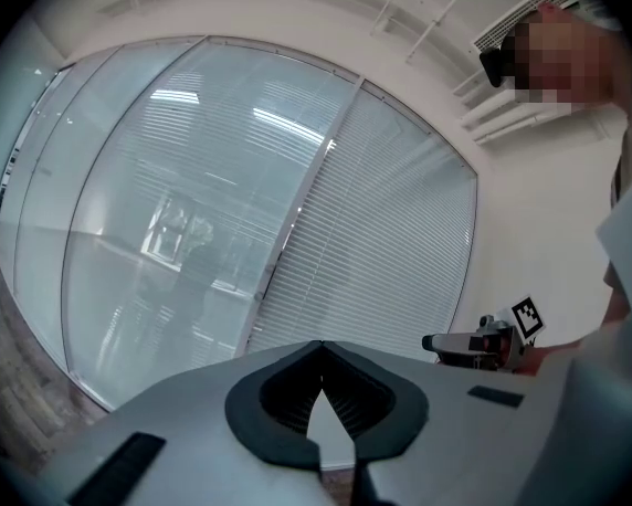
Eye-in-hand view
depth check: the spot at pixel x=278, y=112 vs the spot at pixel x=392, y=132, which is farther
spot at pixel x=392, y=132
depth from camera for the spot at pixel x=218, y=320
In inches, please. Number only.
21.6
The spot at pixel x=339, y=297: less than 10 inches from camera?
nope
